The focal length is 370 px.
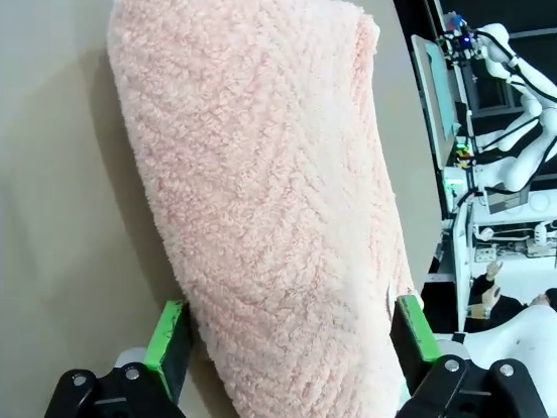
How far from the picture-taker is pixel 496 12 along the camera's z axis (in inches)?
122.83

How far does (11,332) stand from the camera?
0.314ft

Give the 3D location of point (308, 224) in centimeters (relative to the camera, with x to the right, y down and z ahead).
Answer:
(1.2, 0.6, 14.5)

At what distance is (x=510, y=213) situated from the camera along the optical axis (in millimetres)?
2551

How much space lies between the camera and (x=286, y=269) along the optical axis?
13.8 centimetres

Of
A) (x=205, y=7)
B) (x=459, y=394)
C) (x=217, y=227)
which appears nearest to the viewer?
(x=459, y=394)

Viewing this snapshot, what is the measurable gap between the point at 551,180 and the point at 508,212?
1777 millimetres

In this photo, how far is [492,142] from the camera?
1.974 metres

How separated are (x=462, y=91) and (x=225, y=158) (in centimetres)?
395.6

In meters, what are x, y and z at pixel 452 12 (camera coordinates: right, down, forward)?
(1.742, -1.989, 3.036)

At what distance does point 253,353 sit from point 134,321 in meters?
0.051

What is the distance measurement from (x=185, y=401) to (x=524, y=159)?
1682 millimetres

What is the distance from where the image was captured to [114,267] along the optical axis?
13.5cm

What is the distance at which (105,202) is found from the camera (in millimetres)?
135

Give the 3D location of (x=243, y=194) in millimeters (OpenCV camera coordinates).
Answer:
(-12, -5, 129)

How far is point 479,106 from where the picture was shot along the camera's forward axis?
3.560 metres

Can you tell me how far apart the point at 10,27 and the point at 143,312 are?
0.128 meters

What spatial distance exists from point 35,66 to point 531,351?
2.487 ft

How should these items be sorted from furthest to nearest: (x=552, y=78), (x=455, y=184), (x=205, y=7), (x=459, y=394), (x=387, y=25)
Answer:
(x=552, y=78) > (x=455, y=184) > (x=387, y=25) > (x=205, y=7) > (x=459, y=394)

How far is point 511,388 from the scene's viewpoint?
78 millimetres

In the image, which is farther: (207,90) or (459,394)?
(207,90)

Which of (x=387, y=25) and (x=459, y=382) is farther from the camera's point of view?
(x=387, y=25)
